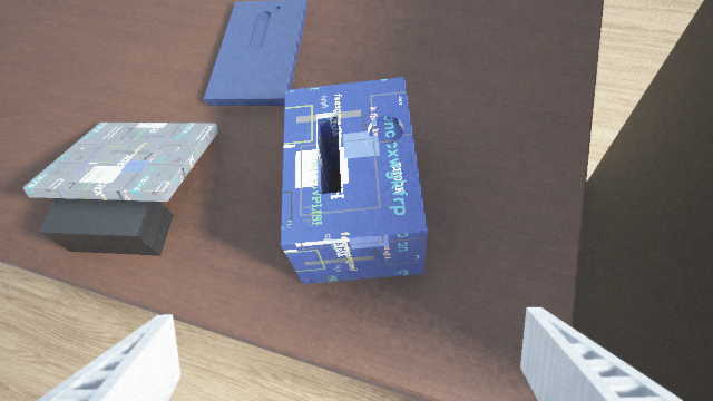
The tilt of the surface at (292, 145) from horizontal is 0 deg.
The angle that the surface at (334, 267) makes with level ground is 90 deg.
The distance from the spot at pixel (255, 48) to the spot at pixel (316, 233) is 0.283m.
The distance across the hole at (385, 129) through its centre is 0.026m.
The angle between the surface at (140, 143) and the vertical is 67 deg.
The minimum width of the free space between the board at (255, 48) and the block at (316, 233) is 0.057m.
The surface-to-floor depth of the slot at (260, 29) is 0.003m.
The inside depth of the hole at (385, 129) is 0.006m.
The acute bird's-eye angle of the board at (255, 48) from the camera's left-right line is 85 deg.
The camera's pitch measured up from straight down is 30 deg.
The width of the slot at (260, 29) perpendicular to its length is 0.016m.
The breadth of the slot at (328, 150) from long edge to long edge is 0.017m.
